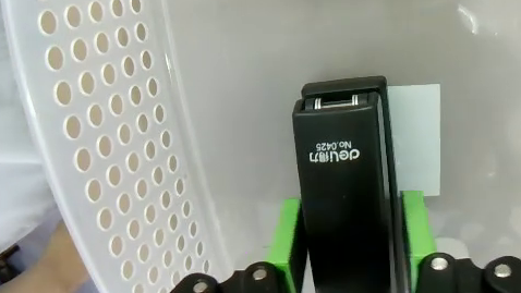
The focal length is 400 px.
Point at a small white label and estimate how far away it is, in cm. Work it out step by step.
Position in the image: (328, 151)
Opposite edges: (308, 153), (358, 150)
Size in pixels = sqrt((358 - 308)^2 + (153 - 150)^2) = 50 px
Real size: about 1.6 cm
Distance = focal length * real size / size in pixels = 400 * 1.6 / 50 = 12.8 cm
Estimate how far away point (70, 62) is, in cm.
11.7
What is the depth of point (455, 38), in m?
0.143
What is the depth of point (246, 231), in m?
0.190
